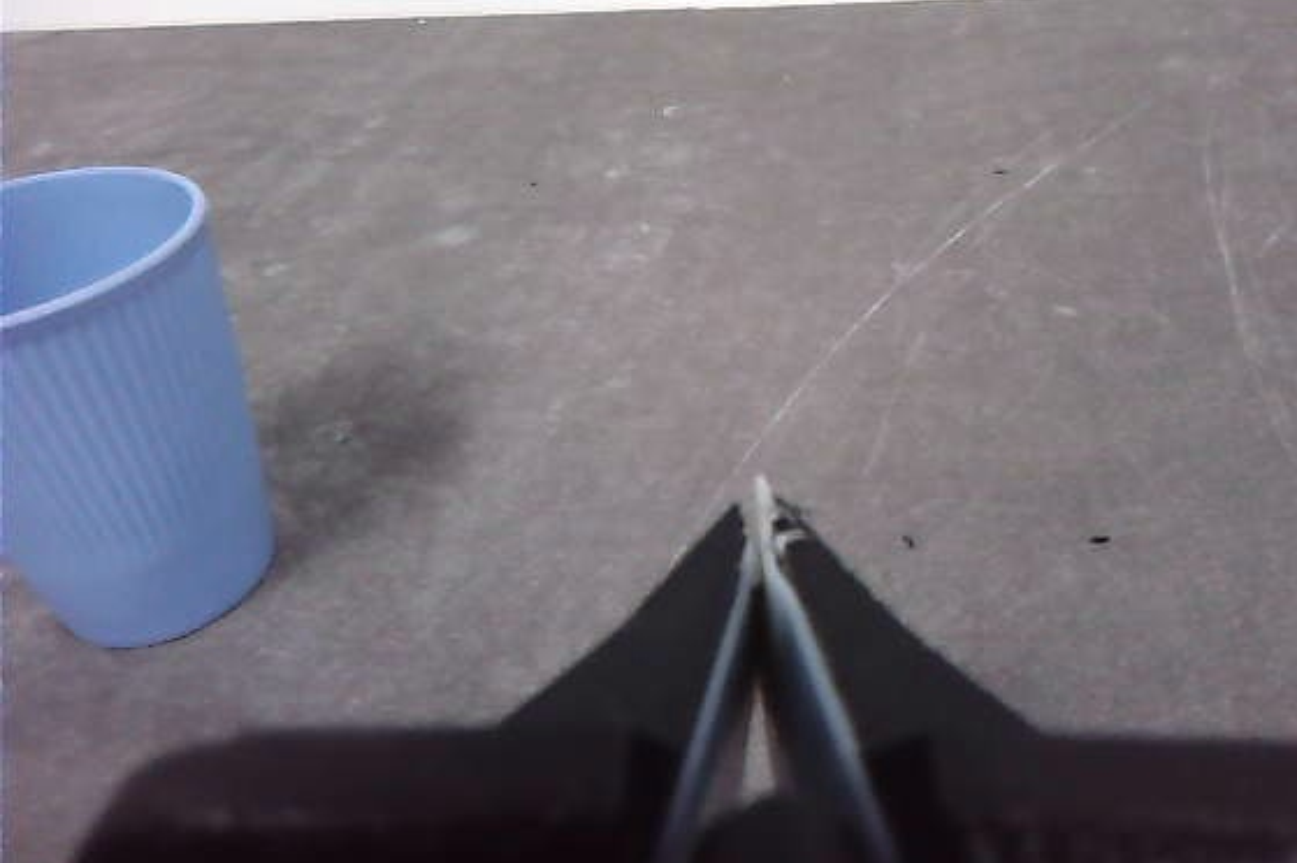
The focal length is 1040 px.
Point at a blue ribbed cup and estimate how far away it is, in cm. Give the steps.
Position in the image: (135, 523)
Endpoints: (75, 169), (153, 640)
Apparent span = sqrt((153 - 75)^2 + (640 - 169)^2) = 477 px
Real span ≈ 12.1 cm
Distance from the camera = focal length * real span / apparent span = 1040 * 12.1 / 477 = 26.4 cm
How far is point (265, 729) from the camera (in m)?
0.253
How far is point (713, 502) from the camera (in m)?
0.311
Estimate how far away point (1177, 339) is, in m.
0.364
